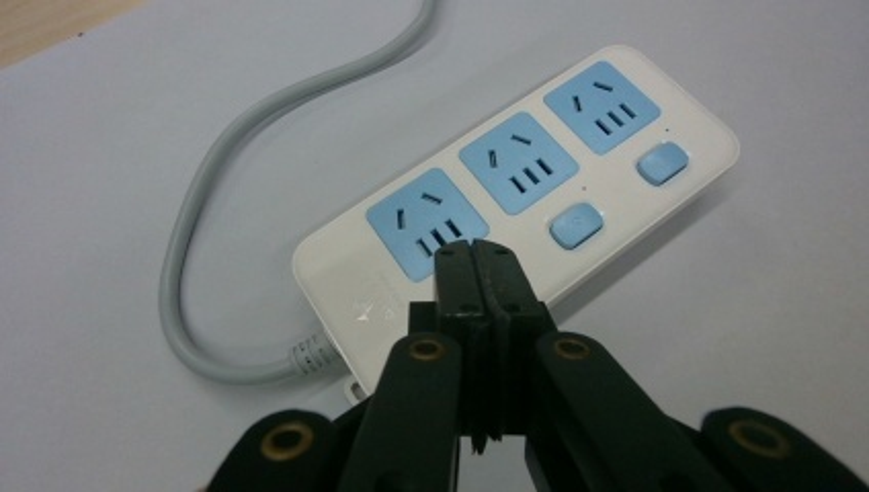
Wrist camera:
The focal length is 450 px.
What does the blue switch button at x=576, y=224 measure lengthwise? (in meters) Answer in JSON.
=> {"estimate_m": 0.017}
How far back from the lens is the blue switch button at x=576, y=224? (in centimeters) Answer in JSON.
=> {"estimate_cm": 15.6}
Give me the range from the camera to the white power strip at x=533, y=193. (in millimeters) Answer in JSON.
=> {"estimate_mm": 163}
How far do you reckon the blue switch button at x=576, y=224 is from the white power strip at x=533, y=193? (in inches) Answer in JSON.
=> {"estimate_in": 0.8}
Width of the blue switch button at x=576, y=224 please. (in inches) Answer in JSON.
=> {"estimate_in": 0.5}
